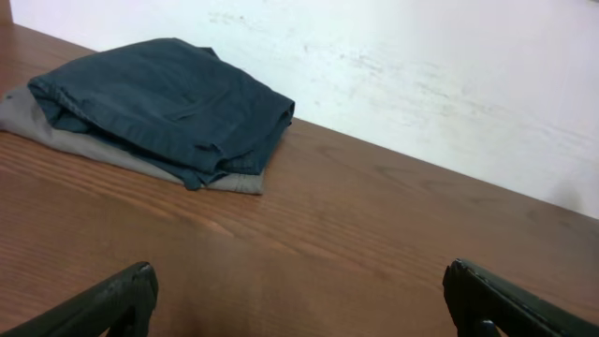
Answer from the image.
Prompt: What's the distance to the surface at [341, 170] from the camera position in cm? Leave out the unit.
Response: 49.6

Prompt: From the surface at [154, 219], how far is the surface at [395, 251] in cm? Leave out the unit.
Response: 27.8

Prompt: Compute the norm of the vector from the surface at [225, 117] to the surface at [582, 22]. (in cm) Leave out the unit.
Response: 58.5

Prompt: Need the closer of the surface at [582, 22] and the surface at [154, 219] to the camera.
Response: surface at [154, 219]

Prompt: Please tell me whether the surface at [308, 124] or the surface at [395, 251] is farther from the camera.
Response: surface at [308, 124]

